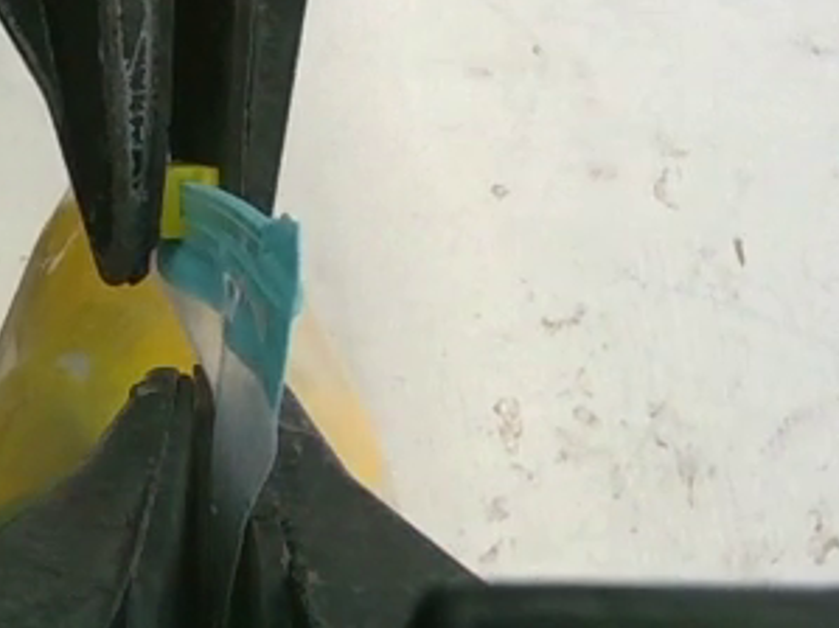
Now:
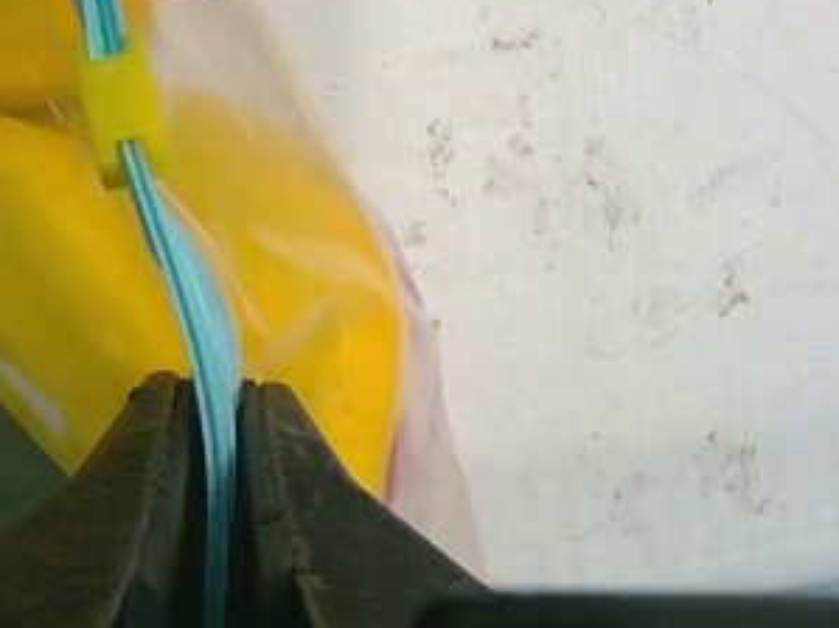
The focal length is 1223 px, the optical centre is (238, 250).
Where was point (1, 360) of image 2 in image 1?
hidden
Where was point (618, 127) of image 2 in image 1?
[677, 388]
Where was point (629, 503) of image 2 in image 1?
out of view
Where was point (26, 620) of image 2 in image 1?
on the gripper
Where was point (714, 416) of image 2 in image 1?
out of view
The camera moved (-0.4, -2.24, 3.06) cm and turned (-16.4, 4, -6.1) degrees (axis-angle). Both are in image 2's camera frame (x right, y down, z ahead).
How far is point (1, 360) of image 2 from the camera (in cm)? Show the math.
In image 1: hidden, so can't triangulate
Depth by eye ≈ 16.1 cm
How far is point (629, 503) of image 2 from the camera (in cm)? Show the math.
In image 1: out of view, so can't triangulate
Depth by eye ≈ 45.5 cm
